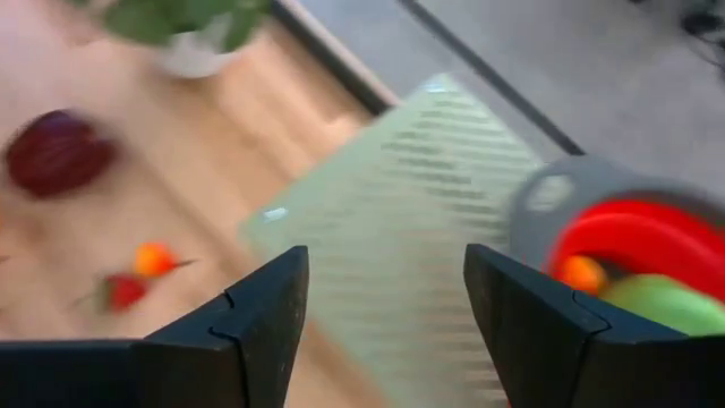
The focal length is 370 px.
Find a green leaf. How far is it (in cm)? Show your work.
Position in the image: (137, 22)
Opposite edges: (105, 22), (171, 22)
Span in the image = 171 − 105 = 66 px
Actual span ≈ 4.4 cm
Distance from the camera = focal length × actual span / span in the image = 370 × 4.4 / 66 = 24.7 cm
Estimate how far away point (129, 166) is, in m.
0.374
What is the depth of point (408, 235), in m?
0.258
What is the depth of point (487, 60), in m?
1.728
